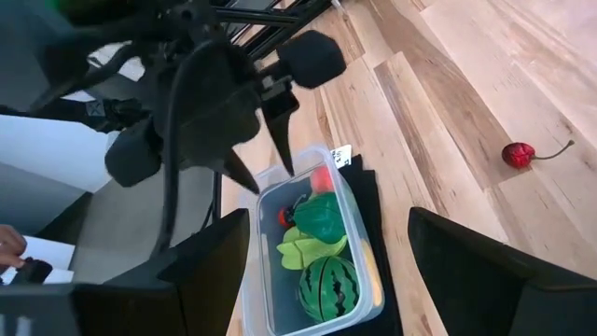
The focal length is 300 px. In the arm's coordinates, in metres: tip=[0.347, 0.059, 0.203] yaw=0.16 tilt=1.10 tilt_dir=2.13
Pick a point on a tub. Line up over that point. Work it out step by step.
Tub: at (257, 280)
Spot straight below the gripper: (470, 307)
Gap right in the picture ≈ -0.184 m
Gap up in the picture ≈ 0.036 m
Picture right, in the arm's axes = (cos(yaw), sin(yaw)) = (cos(0.16), sin(0.16)) = (0.987, 0.159)
Picture up, in the arm's axes = (-sin(yaw), cos(yaw)) = (-0.159, 0.987)
Move = gap right × picture right + gap up × picture up = -0.184 × (0.987, 0.159) + 0.036 × (-0.159, 0.987) = (-0.187, 0.006) m
Goal = tip + move = (0.347, 0.059) + (-0.187, 0.006) = (0.160, 0.065) m
Distance to move = √((-0.187)² + 0.006²) = 0.187 m
Lined up before the move (within 0.02 m)? 0.187 ≥ 0.02, so no
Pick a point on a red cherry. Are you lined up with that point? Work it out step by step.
Red cherry: at (518, 154)
Spot straight below the gripper: (470, 307)
Gap right in the picture ≈ 0.074 m
Gap up in the picture ≈ 0.110 m
Picture right, in the arm's axes = (cos(yaw), sin(yaw)) = (cos(0.16), sin(0.16)) = (0.987, 0.159)
Picture up, in the arm's axes = (-sin(yaw), cos(yaw)) = (-0.159, 0.987)
Move = gap right × picture right + gap up × picture up = 0.074 × (0.987, 0.159) + 0.110 × (-0.159, 0.987) = (0.056, 0.120) m
Goal = tip + move = (0.347, 0.059) + (0.056, 0.120) = (0.403, 0.179) m
Distance to move = √(0.056² + 0.120²) = 0.132 m
Lined up (within 0.02 m)? 0.132 ≥ 0.02, so no
